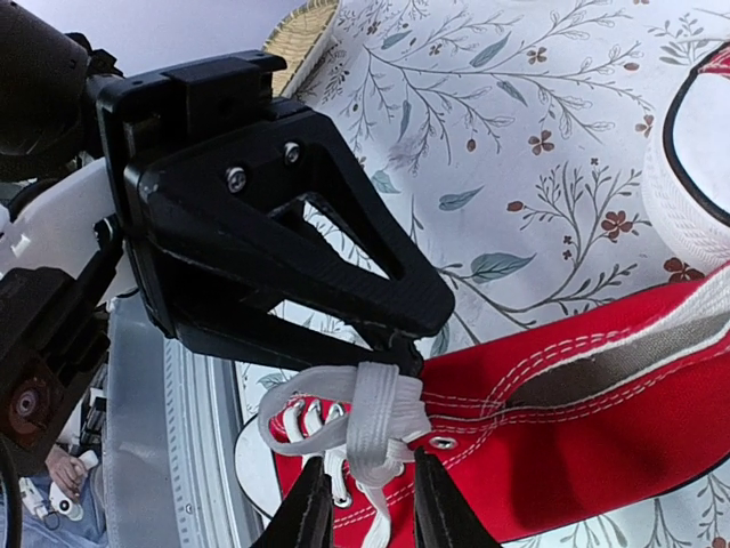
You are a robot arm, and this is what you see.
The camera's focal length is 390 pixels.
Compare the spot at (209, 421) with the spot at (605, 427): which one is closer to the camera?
the spot at (605, 427)

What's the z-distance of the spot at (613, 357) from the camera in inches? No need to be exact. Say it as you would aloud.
three inches

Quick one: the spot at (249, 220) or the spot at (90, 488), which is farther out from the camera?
the spot at (90, 488)

